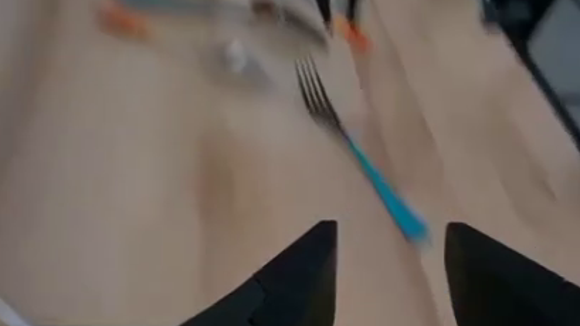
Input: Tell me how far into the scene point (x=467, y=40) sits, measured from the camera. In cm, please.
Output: 49.2 cm
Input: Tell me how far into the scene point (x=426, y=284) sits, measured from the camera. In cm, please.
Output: 28.5 cm
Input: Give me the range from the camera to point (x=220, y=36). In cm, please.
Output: 42.5 cm
